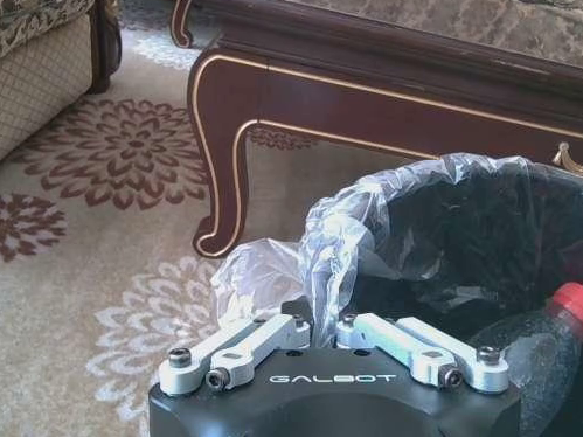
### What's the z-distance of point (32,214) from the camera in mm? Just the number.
888

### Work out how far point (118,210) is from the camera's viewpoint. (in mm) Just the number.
952

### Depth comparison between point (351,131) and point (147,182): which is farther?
point (147,182)

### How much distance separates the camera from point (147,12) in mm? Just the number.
2163

